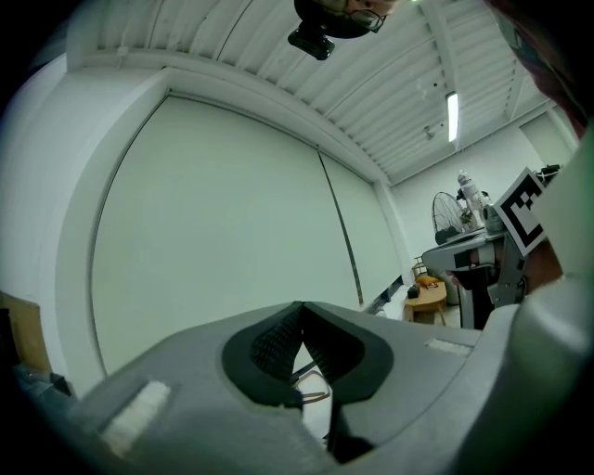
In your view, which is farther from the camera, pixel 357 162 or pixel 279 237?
pixel 357 162

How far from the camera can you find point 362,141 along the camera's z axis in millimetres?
2080

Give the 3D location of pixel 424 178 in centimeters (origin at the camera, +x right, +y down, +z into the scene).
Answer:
(327.7, -150.8, 281.4)

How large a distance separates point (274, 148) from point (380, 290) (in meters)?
1.946

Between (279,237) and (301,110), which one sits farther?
(301,110)

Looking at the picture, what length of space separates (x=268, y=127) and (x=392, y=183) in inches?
135.61

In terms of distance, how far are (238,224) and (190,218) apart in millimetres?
245

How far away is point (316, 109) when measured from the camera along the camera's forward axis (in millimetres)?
1466

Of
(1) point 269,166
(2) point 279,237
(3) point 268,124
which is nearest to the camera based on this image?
(2) point 279,237

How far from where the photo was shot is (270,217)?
867mm

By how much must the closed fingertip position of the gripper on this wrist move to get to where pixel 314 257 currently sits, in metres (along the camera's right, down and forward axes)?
(0.093, 0.103, 0.882)

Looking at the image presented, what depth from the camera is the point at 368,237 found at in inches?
68.36

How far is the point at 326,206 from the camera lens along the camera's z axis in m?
1.325

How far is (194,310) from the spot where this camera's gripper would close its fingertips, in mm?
616

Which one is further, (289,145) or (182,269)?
(289,145)

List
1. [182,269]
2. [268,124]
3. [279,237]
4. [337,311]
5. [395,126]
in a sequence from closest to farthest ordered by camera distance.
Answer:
[337,311]
[182,269]
[279,237]
[268,124]
[395,126]

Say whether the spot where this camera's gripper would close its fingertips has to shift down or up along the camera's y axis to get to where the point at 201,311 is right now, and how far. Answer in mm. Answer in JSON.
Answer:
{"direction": "down", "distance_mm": 263}

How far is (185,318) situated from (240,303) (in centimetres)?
25.0

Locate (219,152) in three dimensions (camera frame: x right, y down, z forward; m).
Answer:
(-0.532, -0.551, 0.772)

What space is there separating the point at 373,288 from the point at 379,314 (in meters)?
0.298

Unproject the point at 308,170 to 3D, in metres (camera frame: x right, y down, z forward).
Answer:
(0.089, -0.678, 1.367)

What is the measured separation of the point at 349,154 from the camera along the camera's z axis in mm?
1999

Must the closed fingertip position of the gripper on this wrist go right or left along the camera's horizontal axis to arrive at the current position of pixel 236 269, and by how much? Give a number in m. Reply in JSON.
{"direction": "left", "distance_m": 0.315}

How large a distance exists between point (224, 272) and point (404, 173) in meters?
4.330

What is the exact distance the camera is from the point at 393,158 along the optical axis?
2.568 meters

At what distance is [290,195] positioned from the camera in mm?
1051

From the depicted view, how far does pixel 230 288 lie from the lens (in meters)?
0.583
